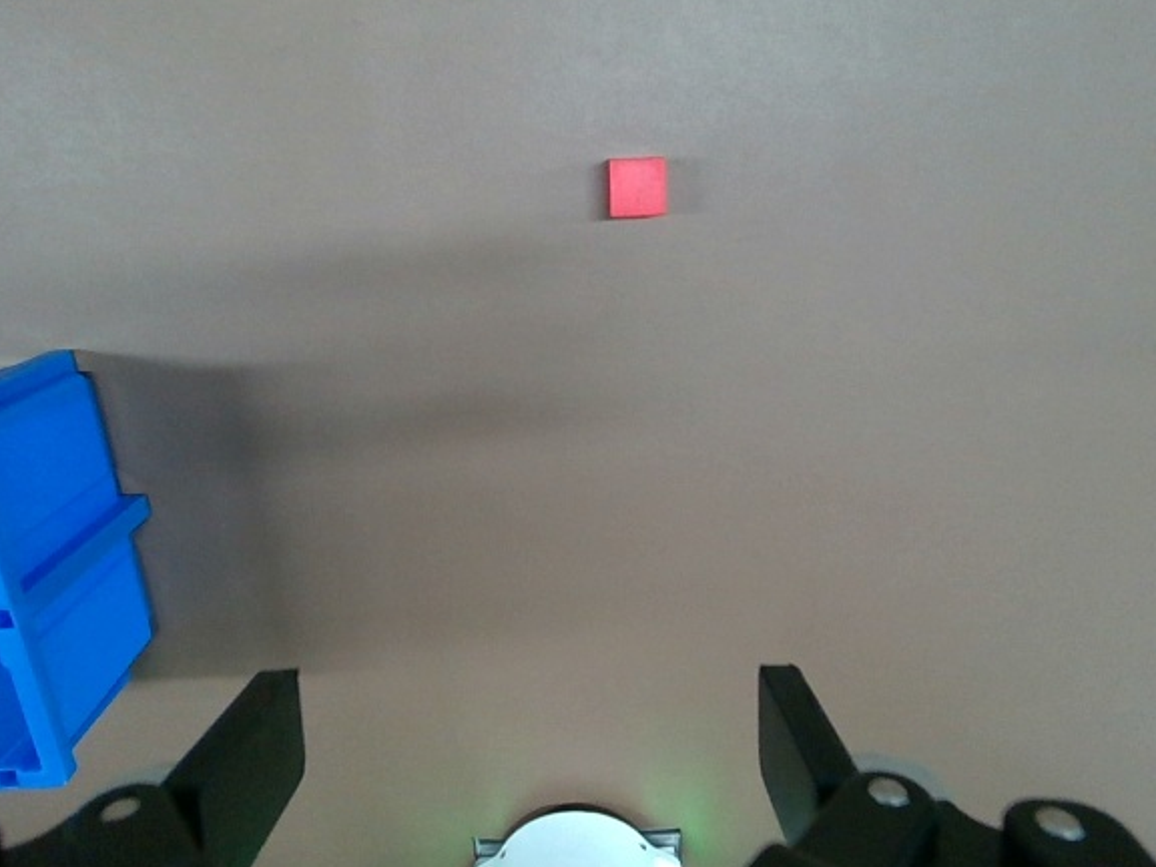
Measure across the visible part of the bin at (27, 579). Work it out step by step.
True size ≈ 27.8 cm
Edge pixels: (45, 356), (45, 787)
Size in the image = 787 − 356 = 431 px
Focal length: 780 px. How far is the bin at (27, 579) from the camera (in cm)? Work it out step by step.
Depth = focal length × true size / size in the image = 780 × 27.8 / 431 = 50.3 cm
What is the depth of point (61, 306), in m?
0.541
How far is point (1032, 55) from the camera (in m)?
0.490
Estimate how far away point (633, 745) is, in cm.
66.4
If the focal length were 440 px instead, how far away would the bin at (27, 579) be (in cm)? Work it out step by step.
Depth = focal length × true size / size in the image = 440 × 27.8 / 431 = 28.4 cm
